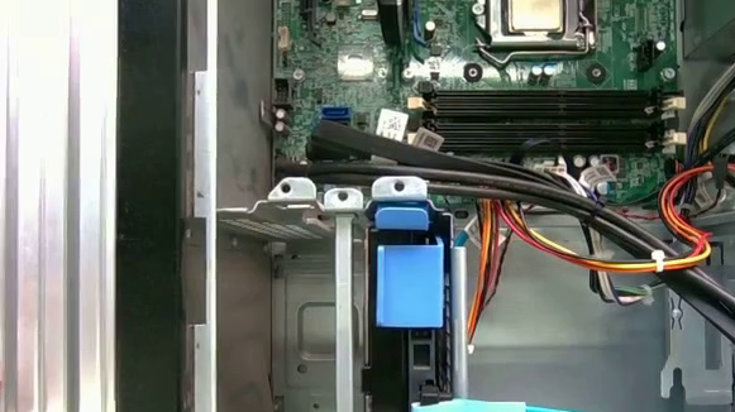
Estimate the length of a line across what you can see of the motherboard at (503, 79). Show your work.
Physical span ≈ 24.2 cm
Edge pixels: (275, 79), (677, 79)
Span in the image = 677 - 275 = 402 px
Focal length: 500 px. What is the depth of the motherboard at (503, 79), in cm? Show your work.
Depth = focal length · physical span / span in the image = 500 · 24.2 / 402 = 30.1 cm
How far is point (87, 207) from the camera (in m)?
0.316
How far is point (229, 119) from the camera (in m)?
0.224
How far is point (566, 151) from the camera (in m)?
0.293
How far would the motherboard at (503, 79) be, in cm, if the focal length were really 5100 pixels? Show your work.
Depth = focal length · physical span / span in the image = 5100 · 24.2 / 402 = 307.0 cm
